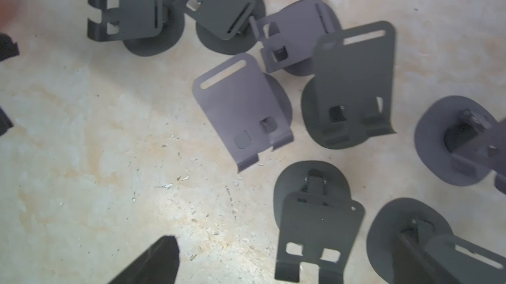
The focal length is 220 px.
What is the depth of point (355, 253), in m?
0.229
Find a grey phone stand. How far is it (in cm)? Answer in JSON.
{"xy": [319, 216], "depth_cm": 15.9}
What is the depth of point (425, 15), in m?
0.250
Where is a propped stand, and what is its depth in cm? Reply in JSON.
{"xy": [346, 100], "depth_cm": 17.7}
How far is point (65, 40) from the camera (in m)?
0.283
